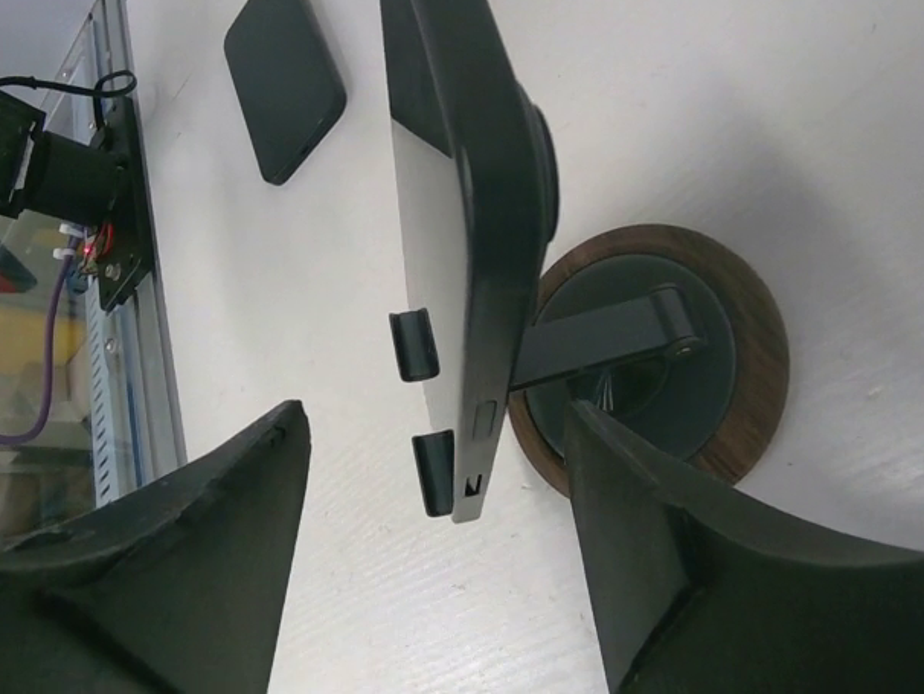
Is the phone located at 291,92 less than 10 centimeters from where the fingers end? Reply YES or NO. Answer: NO
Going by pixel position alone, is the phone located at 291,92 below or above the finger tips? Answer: above
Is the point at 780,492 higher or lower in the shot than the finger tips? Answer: lower
